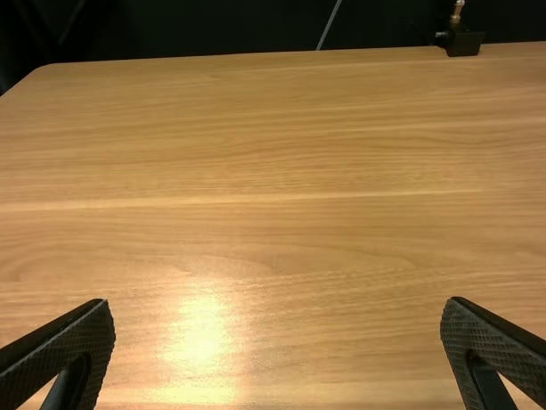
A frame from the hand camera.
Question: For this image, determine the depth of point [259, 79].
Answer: 49.1 cm

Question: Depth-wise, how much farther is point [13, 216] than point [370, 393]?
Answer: 11.8 cm

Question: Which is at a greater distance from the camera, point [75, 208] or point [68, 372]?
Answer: Point [75, 208]

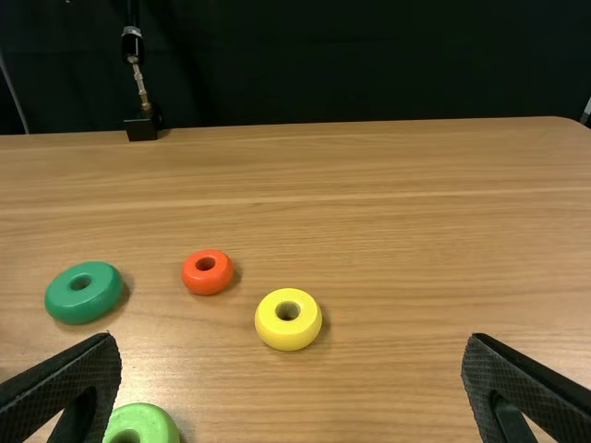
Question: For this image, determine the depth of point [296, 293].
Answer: 27.2 cm

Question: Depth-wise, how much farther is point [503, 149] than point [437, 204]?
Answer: 10.2 cm

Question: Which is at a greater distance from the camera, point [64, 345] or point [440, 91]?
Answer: Point [440, 91]

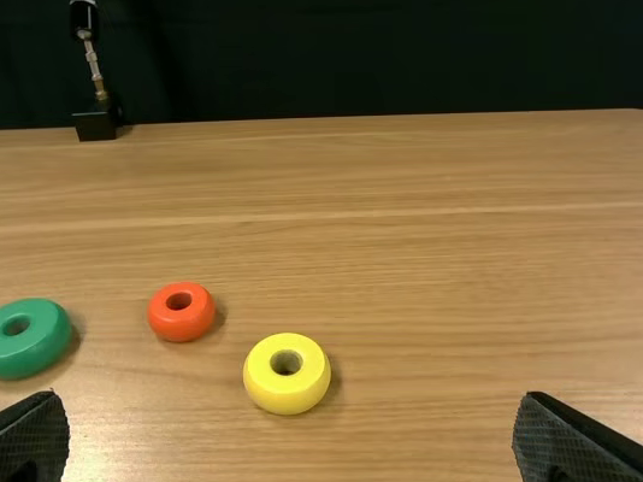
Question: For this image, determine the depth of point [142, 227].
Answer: 40.1 cm

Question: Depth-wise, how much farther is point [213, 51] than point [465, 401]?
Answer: 34.6 cm

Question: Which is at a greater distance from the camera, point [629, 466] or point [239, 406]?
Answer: Point [239, 406]

